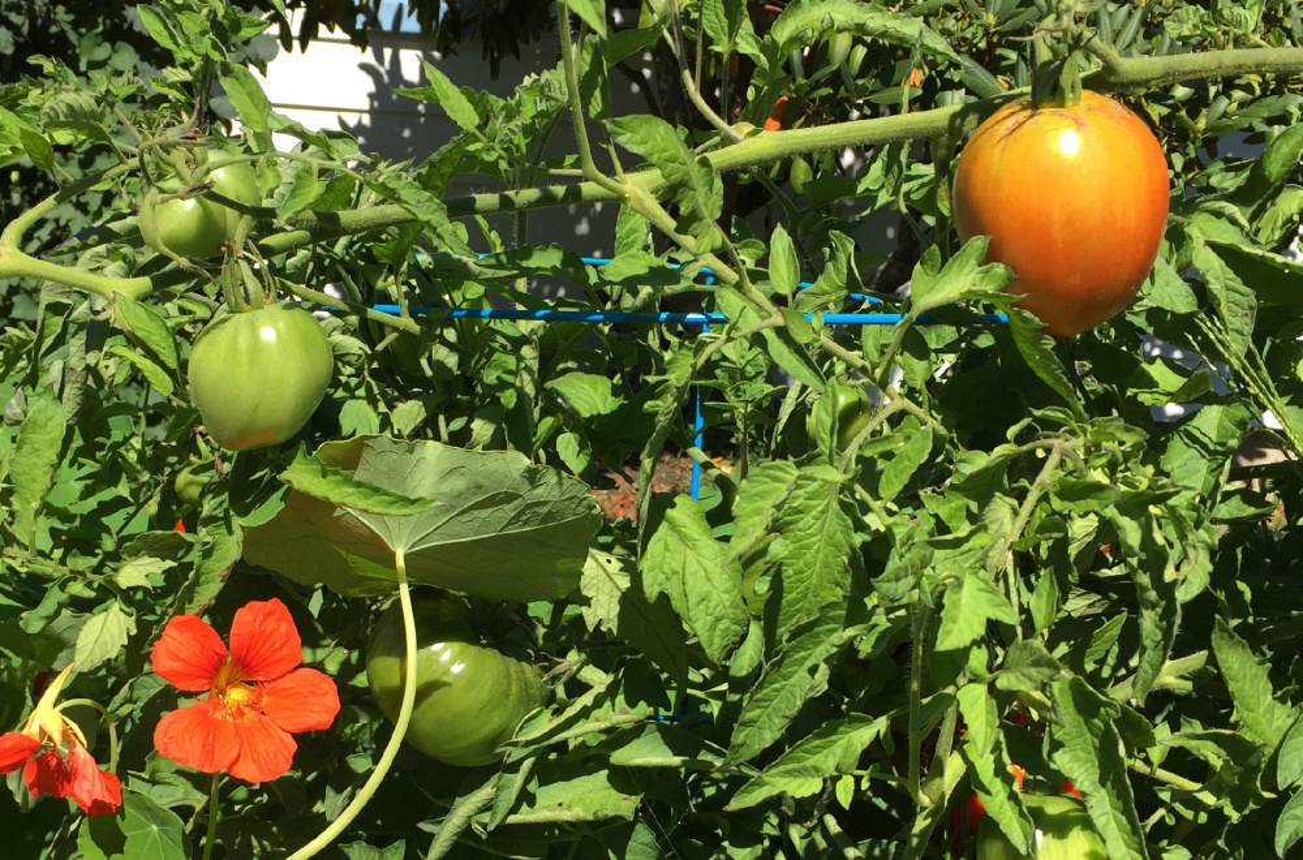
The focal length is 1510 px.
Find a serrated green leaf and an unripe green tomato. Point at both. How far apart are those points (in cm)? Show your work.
Serrated green leaf: pixel (813, 760), depth: about 47.6 cm
Unripe green tomato: pixel (451, 682), depth: about 51.0 cm
Offset in the image plane: about 12.0 cm
Depth offset = 51.0 - 47.6 = 3.4 cm
Straight-line distance = sqrt(offset in the image plane^2 + depth offset^2) = sqrt(12.0^2 + 3.4^2) = 12.5 cm
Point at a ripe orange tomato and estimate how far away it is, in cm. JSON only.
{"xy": [1066, 206], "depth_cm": 50.4}
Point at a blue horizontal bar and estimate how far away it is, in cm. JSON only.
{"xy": [657, 317], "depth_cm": 56.3}
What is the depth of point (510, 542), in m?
0.502
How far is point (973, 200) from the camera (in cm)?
52.2
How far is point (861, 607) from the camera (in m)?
0.473
